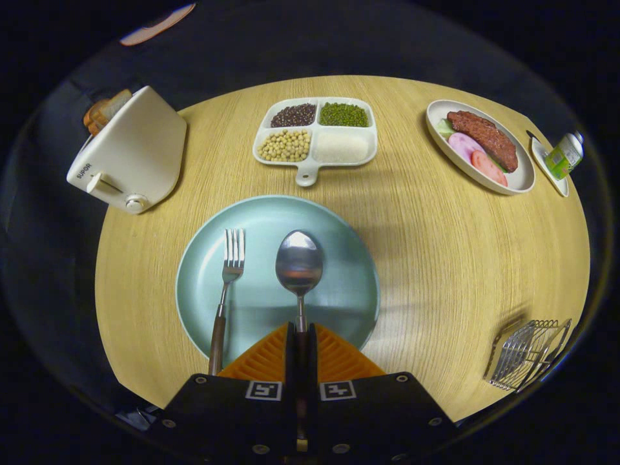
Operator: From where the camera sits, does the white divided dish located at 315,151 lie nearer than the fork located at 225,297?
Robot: No.
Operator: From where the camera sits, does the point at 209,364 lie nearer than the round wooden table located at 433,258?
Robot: Yes.
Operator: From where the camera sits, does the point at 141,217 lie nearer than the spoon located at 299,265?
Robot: No.
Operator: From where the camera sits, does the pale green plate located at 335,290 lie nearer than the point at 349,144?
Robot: Yes.
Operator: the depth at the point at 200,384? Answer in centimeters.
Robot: 5.3 centimeters.
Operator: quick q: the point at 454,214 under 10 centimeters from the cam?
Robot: No.
